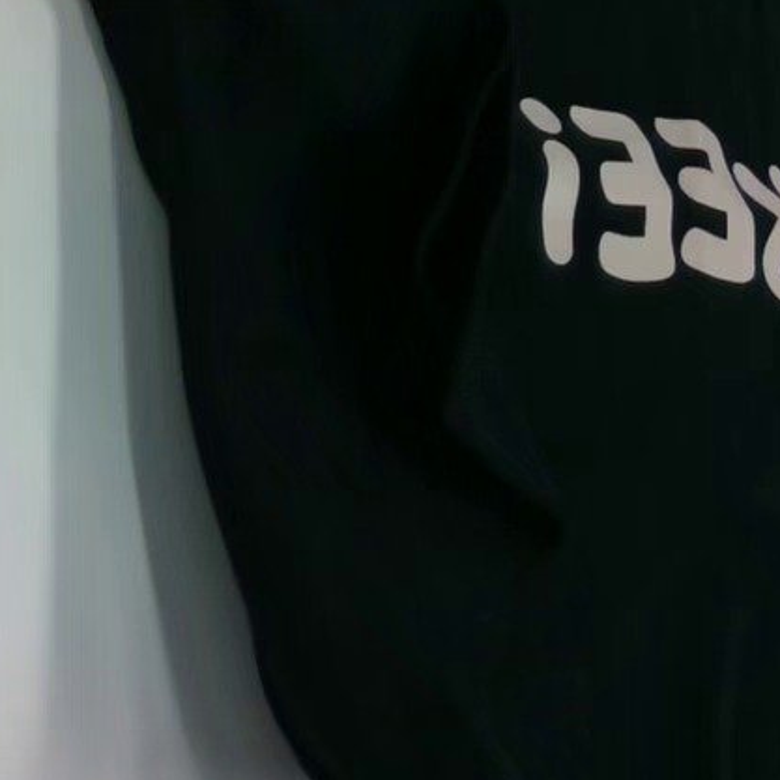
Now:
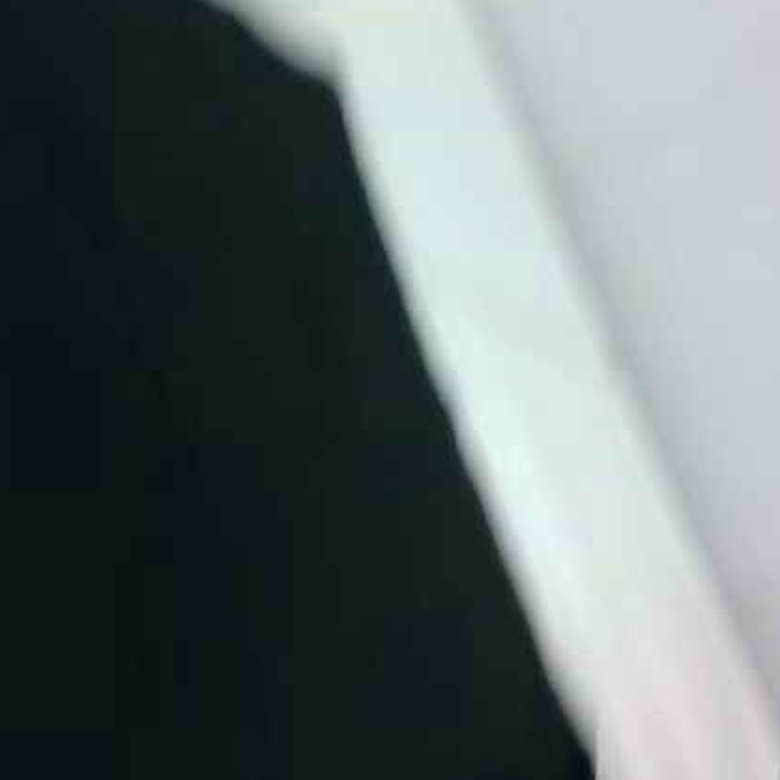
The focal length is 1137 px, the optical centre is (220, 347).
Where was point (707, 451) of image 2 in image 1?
out of view
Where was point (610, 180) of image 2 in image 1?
out of view
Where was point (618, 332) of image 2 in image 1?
out of view
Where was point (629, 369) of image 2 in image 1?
out of view
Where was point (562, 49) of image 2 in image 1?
out of view
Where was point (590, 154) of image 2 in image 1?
out of view
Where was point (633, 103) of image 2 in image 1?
out of view
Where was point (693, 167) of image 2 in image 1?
out of view
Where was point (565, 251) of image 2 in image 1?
out of view
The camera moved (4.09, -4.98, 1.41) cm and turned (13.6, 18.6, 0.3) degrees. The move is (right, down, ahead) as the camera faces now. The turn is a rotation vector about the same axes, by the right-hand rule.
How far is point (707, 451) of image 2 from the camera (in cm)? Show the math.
In image 1: out of view, so can't triangulate
Depth: about 94.6 cm
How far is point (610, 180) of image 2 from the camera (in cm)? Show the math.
In image 1: out of view, so can't triangulate
Depth: about 101.9 cm
